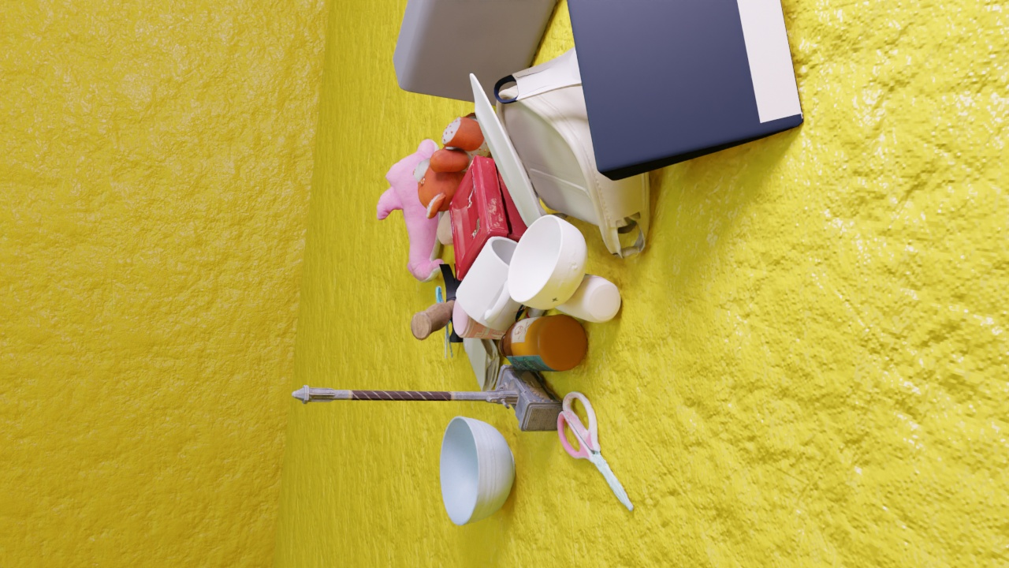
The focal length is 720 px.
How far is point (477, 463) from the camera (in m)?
0.988
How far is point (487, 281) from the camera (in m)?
0.908
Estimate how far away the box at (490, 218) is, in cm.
106.2
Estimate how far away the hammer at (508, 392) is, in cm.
87.3
